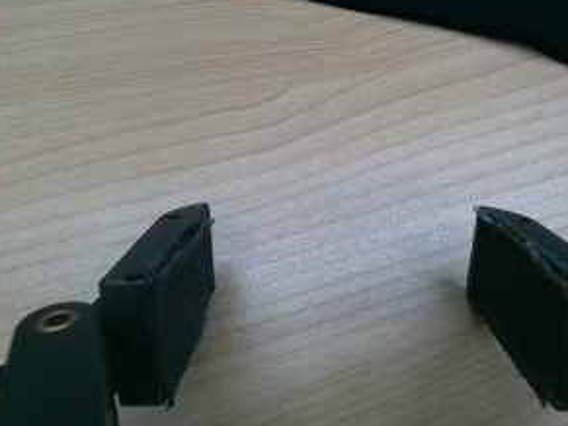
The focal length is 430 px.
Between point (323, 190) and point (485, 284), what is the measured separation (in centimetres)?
5.1

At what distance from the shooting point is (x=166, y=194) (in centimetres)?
12.1

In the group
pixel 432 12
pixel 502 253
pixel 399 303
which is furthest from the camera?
pixel 432 12

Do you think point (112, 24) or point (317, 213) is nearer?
point (317, 213)

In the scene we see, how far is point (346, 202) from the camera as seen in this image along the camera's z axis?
0.386 feet

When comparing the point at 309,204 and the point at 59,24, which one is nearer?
the point at 309,204

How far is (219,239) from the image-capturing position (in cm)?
11.3

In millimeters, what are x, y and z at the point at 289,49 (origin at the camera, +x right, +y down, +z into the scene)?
(2, -57, 149)

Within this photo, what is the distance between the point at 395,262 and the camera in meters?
0.108

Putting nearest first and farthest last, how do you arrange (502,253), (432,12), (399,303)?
1. (502,253)
2. (399,303)
3. (432,12)

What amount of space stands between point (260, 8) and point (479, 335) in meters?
0.135

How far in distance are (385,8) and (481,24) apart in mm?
35

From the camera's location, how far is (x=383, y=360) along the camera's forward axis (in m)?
0.097

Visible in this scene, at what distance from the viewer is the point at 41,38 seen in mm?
156

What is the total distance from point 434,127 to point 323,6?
6.9cm

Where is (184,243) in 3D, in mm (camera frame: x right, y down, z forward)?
(-18, 5, 77)

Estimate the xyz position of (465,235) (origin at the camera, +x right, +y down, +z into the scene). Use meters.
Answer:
(0.049, 0.006, 0.111)

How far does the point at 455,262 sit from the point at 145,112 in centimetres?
10.3

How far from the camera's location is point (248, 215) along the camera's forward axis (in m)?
0.117

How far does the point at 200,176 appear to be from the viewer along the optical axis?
0.123 m

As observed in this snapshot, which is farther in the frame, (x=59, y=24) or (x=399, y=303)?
(x=59, y=24)

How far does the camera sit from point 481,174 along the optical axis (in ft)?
0.396

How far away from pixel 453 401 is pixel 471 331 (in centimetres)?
1.7
